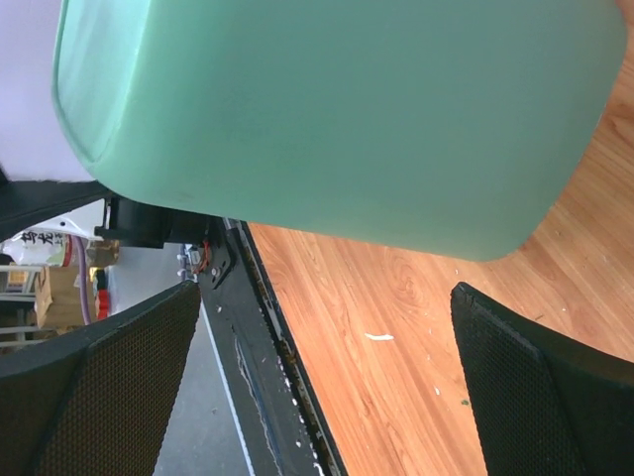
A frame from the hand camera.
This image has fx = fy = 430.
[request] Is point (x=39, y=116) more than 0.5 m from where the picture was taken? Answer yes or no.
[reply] yes
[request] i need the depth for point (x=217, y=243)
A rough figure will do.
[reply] about 62 cm
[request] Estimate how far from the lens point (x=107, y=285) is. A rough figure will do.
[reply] about 103 cm
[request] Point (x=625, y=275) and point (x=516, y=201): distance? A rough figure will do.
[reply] about 8 cm
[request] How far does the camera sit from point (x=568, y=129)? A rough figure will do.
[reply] about 24 cm
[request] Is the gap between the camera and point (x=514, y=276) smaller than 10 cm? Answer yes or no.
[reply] no
